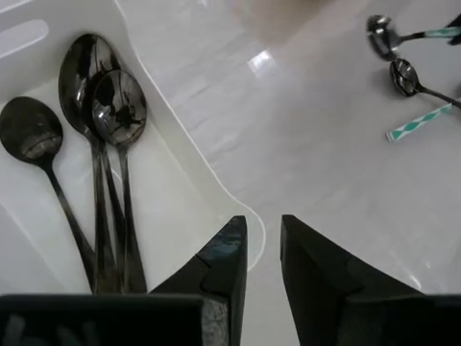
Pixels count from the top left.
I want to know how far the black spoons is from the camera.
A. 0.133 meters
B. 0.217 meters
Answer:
B
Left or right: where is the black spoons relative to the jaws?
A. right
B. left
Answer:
B
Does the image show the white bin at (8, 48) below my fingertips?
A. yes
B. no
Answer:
B
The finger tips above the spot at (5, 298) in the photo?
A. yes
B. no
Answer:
A
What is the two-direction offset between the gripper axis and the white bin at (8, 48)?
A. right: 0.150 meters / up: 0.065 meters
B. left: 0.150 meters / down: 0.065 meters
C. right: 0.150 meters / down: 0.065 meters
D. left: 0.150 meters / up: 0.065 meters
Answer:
D
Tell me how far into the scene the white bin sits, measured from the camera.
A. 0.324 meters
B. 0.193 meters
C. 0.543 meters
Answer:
B
